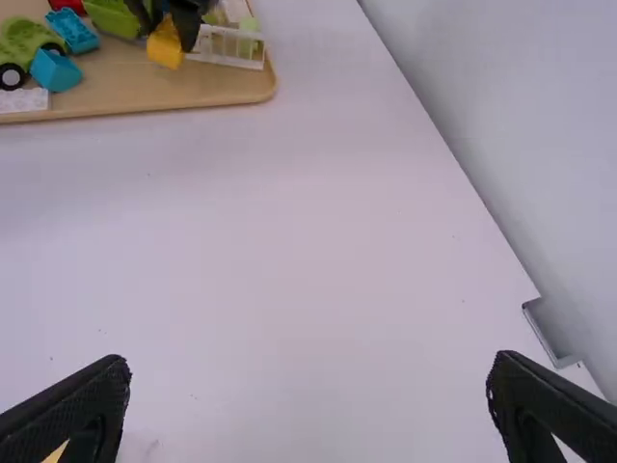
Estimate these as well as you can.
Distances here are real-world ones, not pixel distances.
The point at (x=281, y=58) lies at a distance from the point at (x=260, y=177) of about 19.9 centimeters.
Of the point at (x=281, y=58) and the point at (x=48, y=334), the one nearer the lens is the point at (x=48, y=334).
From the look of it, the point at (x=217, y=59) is 46.0 centimeters from the camera.
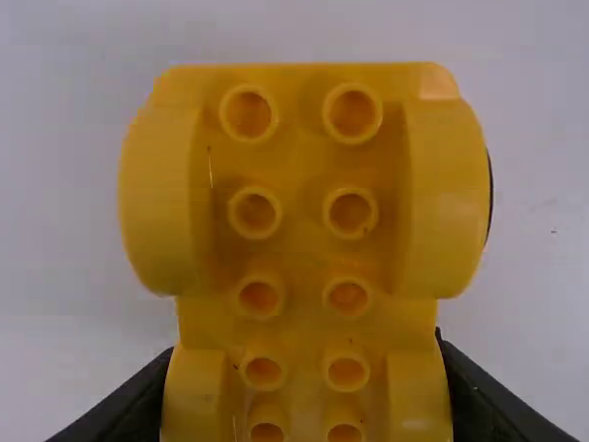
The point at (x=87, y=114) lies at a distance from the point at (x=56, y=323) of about 7.2 centimeters.
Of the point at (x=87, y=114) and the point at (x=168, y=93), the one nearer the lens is the point at (x=168, y=93).
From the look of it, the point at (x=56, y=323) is 13.4 centimeters from the camera.
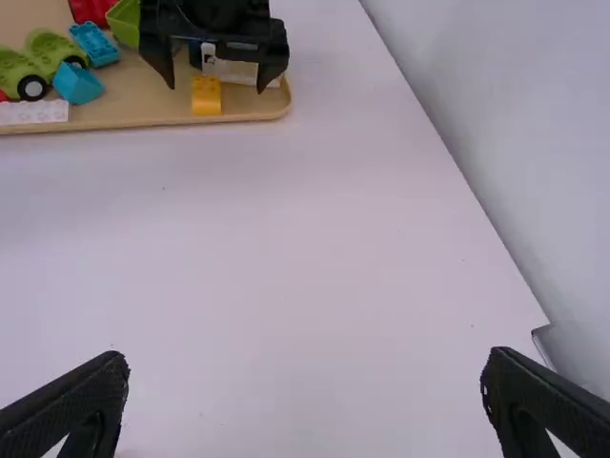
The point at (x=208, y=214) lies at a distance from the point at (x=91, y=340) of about 14.9 centimeters.
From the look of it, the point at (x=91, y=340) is 29.6 centimeters from the camera.
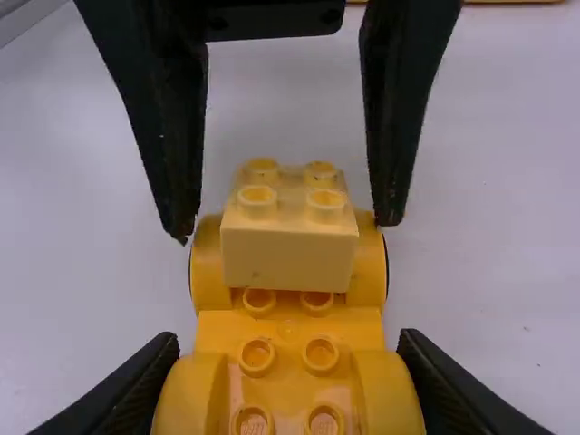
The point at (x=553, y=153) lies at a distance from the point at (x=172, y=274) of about 17.8 centimeters.
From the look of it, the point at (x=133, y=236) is 14.3 centimeters from the camera.
